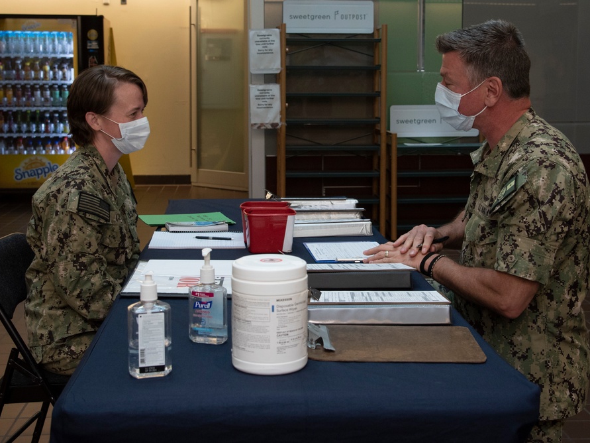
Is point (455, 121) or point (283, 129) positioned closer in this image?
point (455, 121)

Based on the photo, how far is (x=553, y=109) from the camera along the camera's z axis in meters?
7.57

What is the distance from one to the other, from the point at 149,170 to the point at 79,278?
9241 millimetres

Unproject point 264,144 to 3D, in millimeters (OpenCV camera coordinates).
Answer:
(-305, -765, 7217)

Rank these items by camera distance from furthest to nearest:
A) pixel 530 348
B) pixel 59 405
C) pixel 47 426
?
pixel 47 426 > pixel 530 348 > pixel 59 405

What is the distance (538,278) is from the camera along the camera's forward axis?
180 cm

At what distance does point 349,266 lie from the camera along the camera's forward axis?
80.4 inches

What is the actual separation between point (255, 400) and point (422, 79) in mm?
6442

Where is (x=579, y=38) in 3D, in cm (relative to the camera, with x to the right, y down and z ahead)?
(296, -190, 753)

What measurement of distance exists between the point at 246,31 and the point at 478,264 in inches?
324

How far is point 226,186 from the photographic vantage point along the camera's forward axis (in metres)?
10.5

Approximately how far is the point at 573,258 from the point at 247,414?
109cm

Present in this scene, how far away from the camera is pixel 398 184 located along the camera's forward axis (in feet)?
24.4

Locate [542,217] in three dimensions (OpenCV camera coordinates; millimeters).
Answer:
(619, -11, 1809)

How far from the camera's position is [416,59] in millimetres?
7295

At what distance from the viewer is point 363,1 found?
23.2ft

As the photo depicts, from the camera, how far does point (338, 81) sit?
7.27m

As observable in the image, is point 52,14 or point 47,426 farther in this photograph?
point 52,14

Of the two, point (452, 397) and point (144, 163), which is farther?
point (144, 163)

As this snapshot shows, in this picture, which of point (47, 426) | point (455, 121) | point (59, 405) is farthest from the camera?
point (47, 426)

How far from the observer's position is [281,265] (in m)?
1.30

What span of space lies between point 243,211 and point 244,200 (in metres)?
1.06

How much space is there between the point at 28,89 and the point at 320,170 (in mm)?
4514
